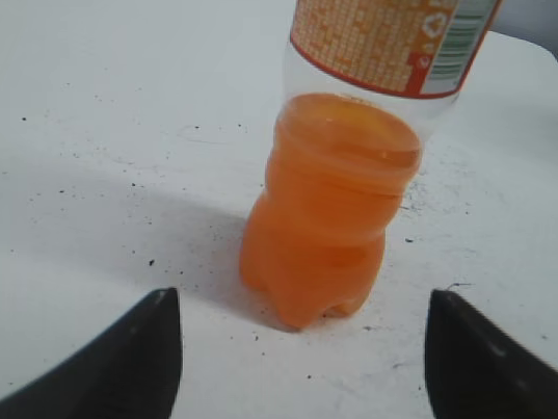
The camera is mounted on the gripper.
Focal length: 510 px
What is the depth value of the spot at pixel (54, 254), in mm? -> ~226mm
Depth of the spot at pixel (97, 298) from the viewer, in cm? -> ~21cm
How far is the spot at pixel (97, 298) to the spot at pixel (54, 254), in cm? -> ~3cm
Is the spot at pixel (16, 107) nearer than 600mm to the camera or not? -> yes
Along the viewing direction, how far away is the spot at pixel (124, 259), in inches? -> ~9in
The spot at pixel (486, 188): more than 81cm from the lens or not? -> no
